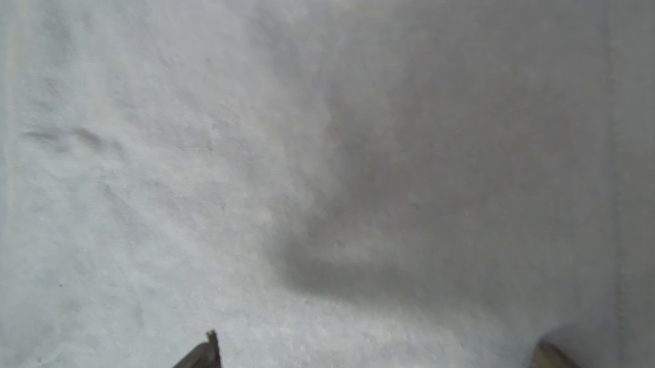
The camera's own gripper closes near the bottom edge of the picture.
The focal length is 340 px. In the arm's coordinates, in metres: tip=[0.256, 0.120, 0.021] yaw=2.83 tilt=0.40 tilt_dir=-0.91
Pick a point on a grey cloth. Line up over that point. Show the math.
Grey cloth: at (163, 72)
Going straight down, the gripper lands at: (382, 324)
Error right in the image ≈ -0.073 m
Error up in the image ≈ 0.072 m
Image right, in the arm's axes = (cos(yaw), sin(yaw)) = (cos(2.83), sin(2.83)) = (-0.952, 0.307)
Image up, in the arm's axes = (-sin(yaw), cos(yaw)) = (-0.307, -0.952)
Move = error right · image right + error up · image up = -0.073 · (-0.952, 0.307) + 0.072 · (-0.307, -0.952) = (0.047, -0.091) m
Target = tip + move = (0.256, 0.120) + (0.047, -0.091) = (0.303, 0.029) m
Length of the move = √(0.047² + (-0.091)²) = 0.102 m
Lined up before moving (within 0.02 m)? 0.102 ≥ 0.02, so no
